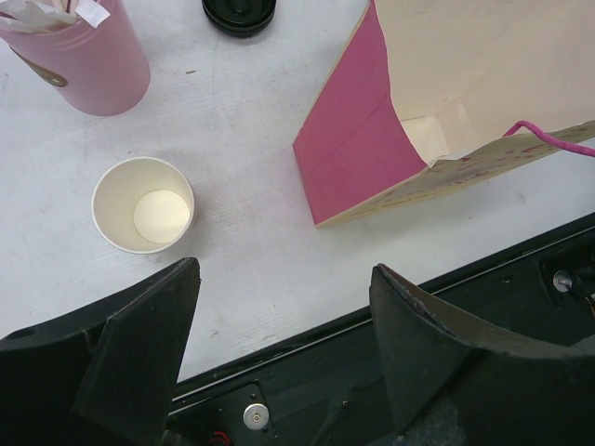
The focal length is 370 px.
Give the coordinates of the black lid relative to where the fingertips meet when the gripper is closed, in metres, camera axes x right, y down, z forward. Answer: -0.065, -0.272, 0.293
